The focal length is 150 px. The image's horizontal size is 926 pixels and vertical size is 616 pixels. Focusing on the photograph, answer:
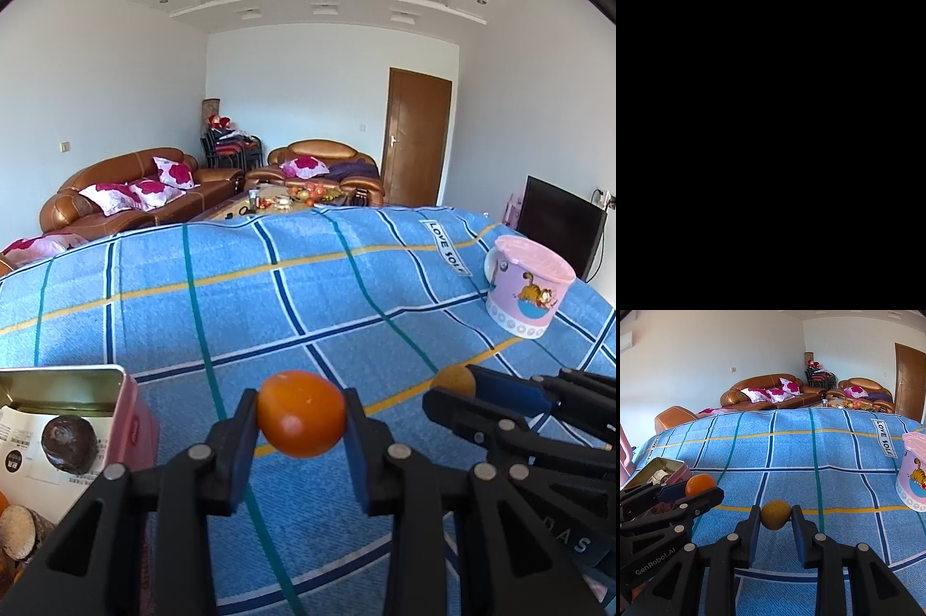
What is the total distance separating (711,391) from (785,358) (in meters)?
2.072

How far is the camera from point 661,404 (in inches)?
61.69

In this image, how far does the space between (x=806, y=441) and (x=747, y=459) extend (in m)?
0.111

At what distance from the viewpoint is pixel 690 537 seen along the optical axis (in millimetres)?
74

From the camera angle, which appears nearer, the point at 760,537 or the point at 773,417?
the point at 760,537

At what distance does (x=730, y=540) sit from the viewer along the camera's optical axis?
0.070m

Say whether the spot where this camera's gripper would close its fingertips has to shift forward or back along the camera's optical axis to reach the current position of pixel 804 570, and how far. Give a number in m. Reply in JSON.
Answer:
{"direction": "back", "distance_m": 0.022}

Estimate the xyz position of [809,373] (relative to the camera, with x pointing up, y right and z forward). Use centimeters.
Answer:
(236.5, 94.9, 318.1)

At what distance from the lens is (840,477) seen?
7.68 inches

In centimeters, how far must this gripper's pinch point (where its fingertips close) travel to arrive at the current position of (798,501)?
5.7

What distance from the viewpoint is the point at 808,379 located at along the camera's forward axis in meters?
3.286

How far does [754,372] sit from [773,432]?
291.5 cm

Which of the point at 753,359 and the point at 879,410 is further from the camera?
the point at 753,359

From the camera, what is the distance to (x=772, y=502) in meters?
0.116

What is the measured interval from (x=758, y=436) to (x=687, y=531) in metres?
0.230

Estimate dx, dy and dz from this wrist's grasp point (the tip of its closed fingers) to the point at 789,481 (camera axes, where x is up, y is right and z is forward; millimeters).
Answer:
(18, 21, 81)

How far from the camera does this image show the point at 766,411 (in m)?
0.326

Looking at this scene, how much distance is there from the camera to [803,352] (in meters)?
3.197

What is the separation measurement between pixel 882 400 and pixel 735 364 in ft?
9.708

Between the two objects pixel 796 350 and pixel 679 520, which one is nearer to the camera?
pixel 679 520

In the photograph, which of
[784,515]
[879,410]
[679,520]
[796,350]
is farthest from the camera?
[796,350]

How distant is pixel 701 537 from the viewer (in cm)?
14.5

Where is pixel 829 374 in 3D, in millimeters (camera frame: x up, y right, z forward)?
(2304, 1443, 3014)

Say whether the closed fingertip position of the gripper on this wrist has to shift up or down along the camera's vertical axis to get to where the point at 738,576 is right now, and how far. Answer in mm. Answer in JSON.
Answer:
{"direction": "down", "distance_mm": 65}

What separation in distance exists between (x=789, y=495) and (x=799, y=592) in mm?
121

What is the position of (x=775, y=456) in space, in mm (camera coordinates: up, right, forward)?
(13, 4, 255)

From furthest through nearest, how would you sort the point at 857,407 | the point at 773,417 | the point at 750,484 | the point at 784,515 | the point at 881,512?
1. the point at 857,407
2. the point at 773,417
3. the point at 750,484
4. the point at 881,512
5. the point at 784,515
